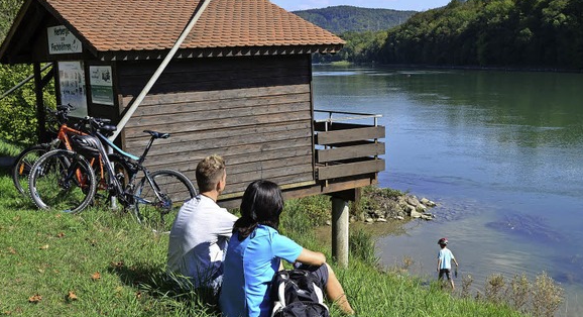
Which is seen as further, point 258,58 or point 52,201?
point 258,58

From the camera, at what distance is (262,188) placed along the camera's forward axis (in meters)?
4.44

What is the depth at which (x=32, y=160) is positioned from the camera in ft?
31.0

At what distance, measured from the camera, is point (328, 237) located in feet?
65.9

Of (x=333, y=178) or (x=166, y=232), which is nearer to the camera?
(x=166, y=232)

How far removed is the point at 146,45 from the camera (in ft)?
31.3

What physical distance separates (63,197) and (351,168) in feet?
18.6

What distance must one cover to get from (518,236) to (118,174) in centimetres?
1435

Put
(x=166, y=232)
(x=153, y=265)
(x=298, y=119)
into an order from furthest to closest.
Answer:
(x=298, y=119)
(x=166, y=232)
(x=153, y=265)

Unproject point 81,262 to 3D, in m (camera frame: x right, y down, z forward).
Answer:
(-1.78, 0.88, 5.80)

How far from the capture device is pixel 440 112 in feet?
145

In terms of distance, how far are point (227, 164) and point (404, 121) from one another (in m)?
30.5

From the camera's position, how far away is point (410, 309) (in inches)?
220

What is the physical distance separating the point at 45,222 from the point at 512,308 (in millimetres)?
8091

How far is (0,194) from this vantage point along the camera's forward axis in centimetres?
845

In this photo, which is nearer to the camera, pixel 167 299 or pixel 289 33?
pixel 167 299

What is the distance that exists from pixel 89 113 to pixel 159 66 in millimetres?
1817

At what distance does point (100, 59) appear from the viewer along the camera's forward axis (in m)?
9.17

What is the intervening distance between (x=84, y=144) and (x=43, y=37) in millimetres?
4394

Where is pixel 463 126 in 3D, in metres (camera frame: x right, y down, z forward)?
(9.52, -1.76, 37.61)

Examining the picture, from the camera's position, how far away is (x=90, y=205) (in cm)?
795

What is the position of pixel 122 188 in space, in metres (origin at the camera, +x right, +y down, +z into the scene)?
(-2.06, 0.36, 8.37)

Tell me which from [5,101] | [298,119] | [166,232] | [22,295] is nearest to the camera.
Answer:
[22,295]
